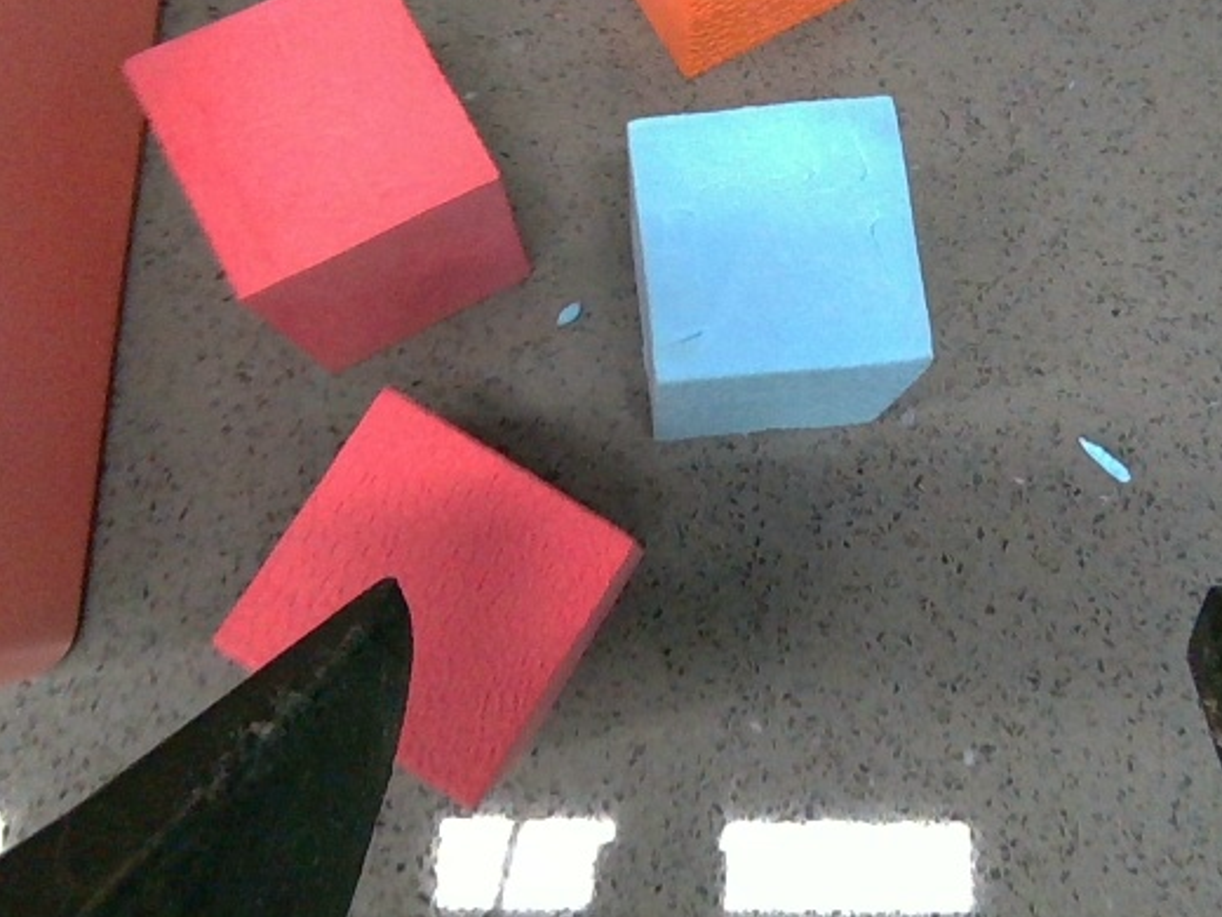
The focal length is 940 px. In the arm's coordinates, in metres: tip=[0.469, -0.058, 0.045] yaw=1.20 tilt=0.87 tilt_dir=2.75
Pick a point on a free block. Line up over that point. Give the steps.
Free block: at (508, 570)
Going straight down, the gripper lands at: (717, 727)
Offset right in the image ≈ -0.044 m
Offset up in the image ≈ 0.024 m
Image right, in the arm's axes = (cos(yaw), sin(yaw)) = (cos(1.20), sin(1.20)) = (0.362, 0.932)
Image up, in the arm's axes = (-sin(yaw), cos(yaw)) = (-0.932, 0.362)
Move = offset right × image right + offset up × image up = -0.044 × (0.362, 0.932) + 0.024 × (-0.932, 0.362) = (-0.038, -0.032) m
Goal = tip + move = (0.469, -0.058) + (-0.038, -0.032) = (0.431, -0.090) m
Length of the move = √((-0.038)² + (-0.032)²) = 0.050 m
Already lined up (within 0.02 m)? 0.050 ≥ 0.02, so no
